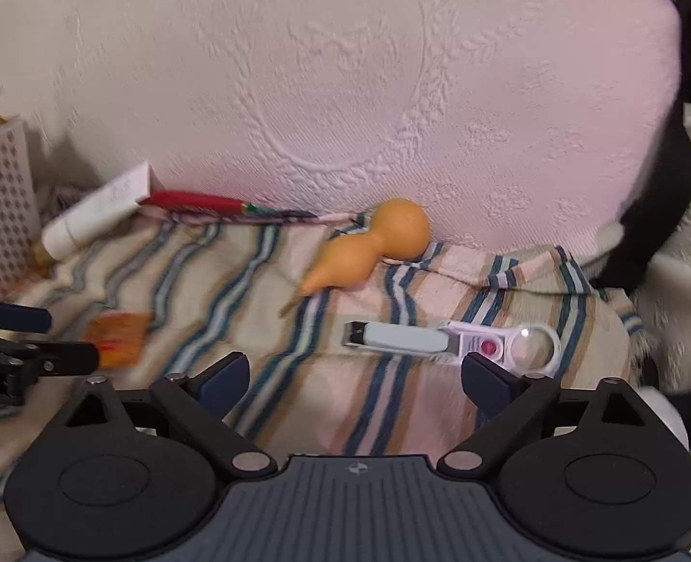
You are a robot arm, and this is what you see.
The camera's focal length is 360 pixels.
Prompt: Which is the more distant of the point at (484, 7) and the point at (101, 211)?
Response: the point at (101, 211)

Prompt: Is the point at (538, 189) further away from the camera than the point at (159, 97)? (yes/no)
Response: no

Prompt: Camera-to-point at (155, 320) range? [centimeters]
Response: 23.4 cm

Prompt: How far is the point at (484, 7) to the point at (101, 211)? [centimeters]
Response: 35.9 cm

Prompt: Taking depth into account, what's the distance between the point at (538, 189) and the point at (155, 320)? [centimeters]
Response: 29.1 cm

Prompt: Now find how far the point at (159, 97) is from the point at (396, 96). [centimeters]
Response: 21.9 cm

